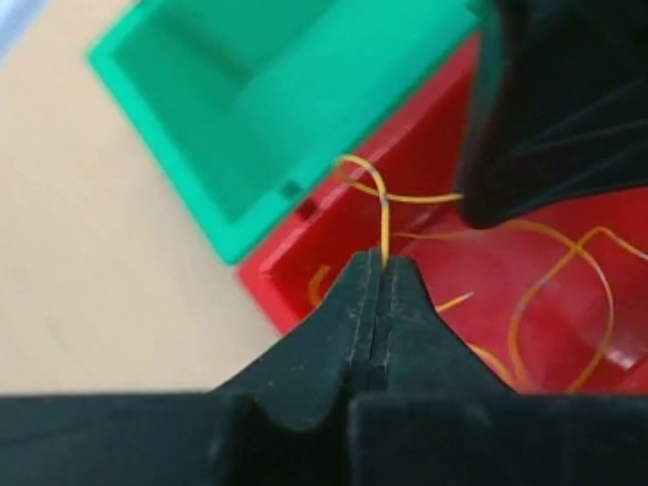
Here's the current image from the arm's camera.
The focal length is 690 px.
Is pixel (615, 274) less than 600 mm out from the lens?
yes
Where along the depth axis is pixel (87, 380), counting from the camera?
approximately 366 mm
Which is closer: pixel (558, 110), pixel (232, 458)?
pixel (232, 458)
